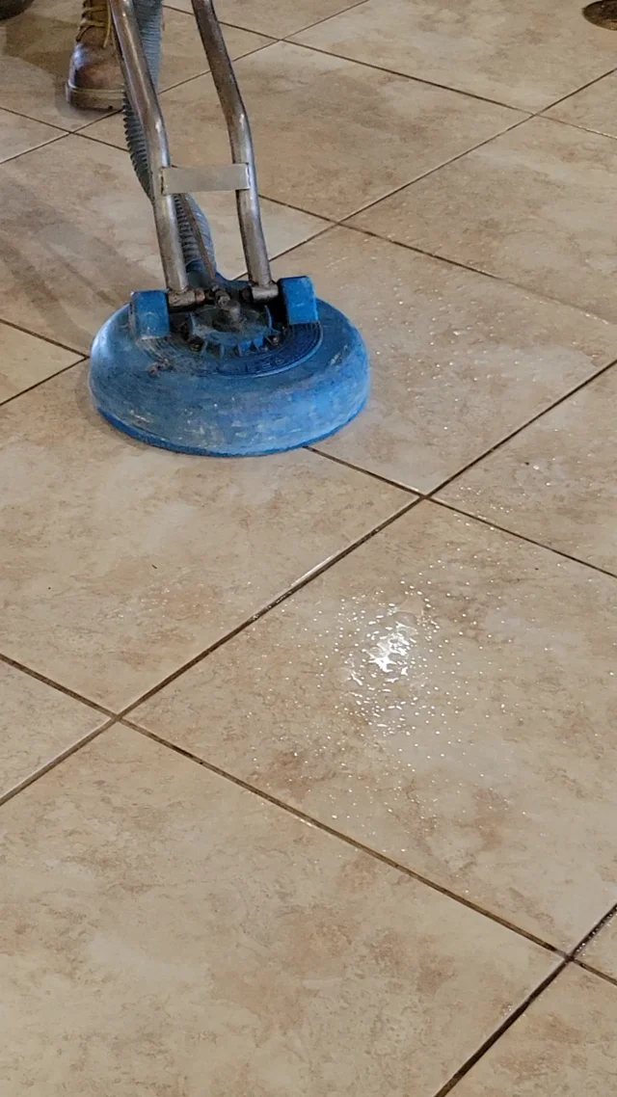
Prompt: Which is closer to where the photo was taken from, the beige ceramic tile seen at (326, 130) or the metal bracket clamp?
Response: metal bracket clamp

Prompt: How big is the metal bracket clamp along its longest side in metres?
Response: 0.10

Prompt: How long is the beige ceramic tile seen at (326, 130) please in metres?
Response: 0.62

Prompt: What's the as-the-crow-flies distance from the metal bracket clamp seen at (204, 179) to the beige ceramic tile seen at (326, 130) in metres?
Response: 0.88

